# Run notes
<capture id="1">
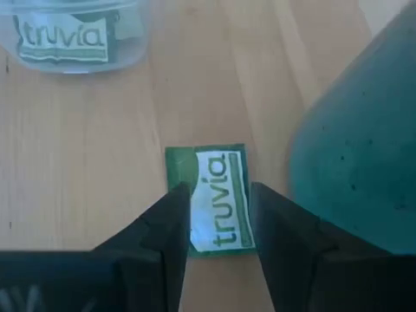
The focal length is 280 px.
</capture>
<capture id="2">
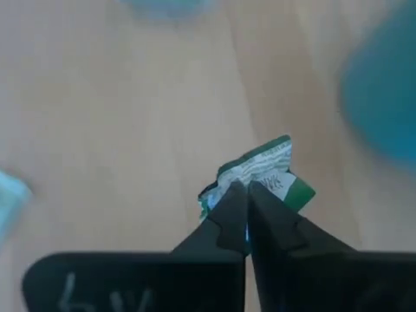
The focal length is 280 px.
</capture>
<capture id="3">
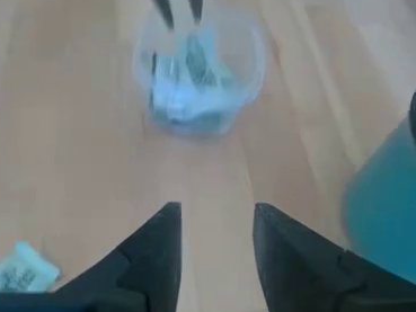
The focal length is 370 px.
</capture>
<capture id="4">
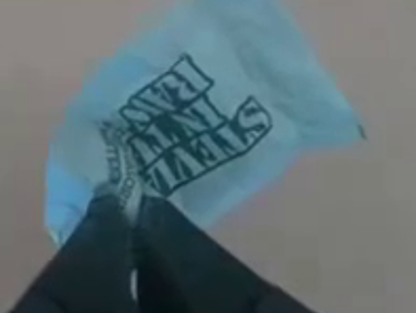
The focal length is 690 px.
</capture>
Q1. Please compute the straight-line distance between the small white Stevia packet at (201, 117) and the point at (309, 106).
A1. About 1.9 cm.

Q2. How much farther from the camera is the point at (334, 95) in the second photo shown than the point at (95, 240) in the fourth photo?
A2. 8.7 cm.

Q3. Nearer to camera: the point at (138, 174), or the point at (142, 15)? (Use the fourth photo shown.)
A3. The point at (138, 174).

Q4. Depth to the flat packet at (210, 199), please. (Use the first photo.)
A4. About 13.0 cm.

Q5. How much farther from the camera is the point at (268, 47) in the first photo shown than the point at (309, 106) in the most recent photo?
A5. 4.7 cm.

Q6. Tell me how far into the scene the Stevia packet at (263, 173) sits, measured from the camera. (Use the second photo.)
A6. About 10.4 cm.

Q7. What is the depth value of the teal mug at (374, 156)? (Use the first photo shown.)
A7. About 7.9 cm.

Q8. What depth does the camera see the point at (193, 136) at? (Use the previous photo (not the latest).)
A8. About 27.9 cm.

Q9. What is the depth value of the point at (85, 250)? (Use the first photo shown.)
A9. About 11.6 cm.

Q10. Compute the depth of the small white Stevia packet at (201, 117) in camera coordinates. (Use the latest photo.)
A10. About 11.6 cm.

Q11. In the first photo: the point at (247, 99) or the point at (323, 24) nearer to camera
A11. The point at (247, 99).

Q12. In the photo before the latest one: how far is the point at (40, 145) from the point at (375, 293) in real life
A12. About 24.5 cm.

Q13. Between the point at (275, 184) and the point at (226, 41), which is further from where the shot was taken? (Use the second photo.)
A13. The point at (226, 41).

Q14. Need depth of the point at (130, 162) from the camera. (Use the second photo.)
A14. About 15.8 cm.

